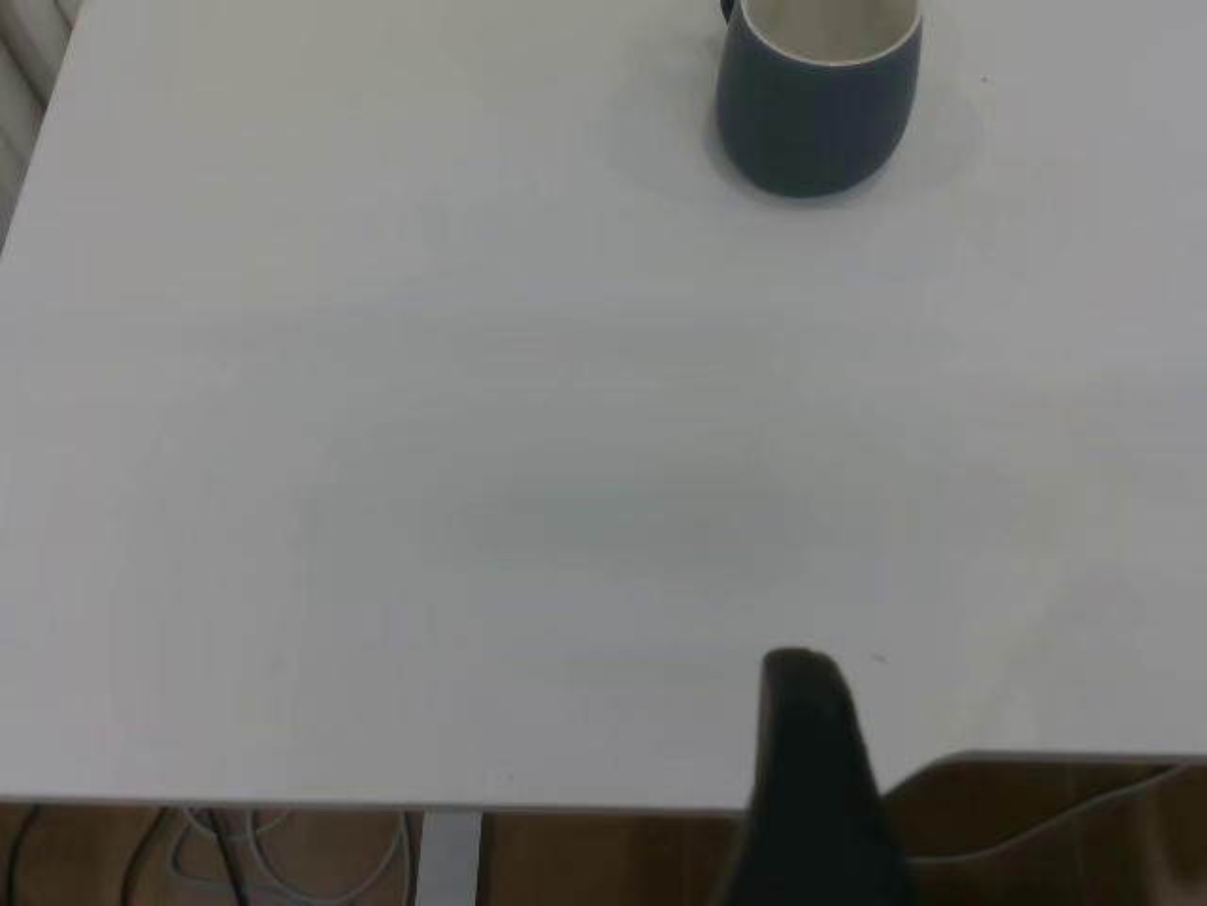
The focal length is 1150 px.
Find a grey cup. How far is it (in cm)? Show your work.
Pixel: (819, 93)
Edges: (715, 99), (913, 99)
Apparent span = 913 − 715 = 198 px
True span ≈ 8.8 cm
Distance = focal length × true span ÷ apparent span = 1150 × 8.8 ÷ 198 = 51.1 cm
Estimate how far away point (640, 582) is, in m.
0.46
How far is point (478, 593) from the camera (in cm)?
46.2
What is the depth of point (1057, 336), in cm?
50.2
